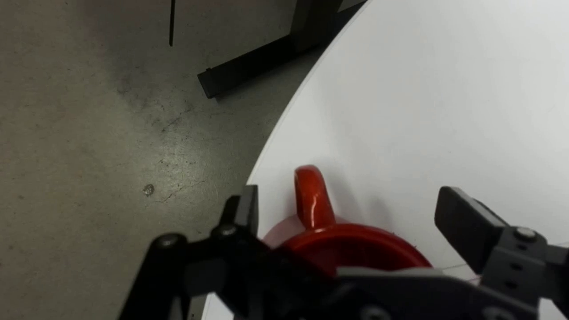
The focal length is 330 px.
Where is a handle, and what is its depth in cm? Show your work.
Pixel: (314, 212)
Opposite edges: (301, 166), (319, 228)
Apparent size = sqrt((319 - 301)**2 + (228 - 166)**2) = 65 px
Real size ~ 3.2 cm
Depth = focal length * real size / apparent size = 330 * 3.2 / 65 = 16.2 cm
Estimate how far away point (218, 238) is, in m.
0.113
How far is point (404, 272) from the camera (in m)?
0.099
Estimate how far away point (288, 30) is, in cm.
93.7
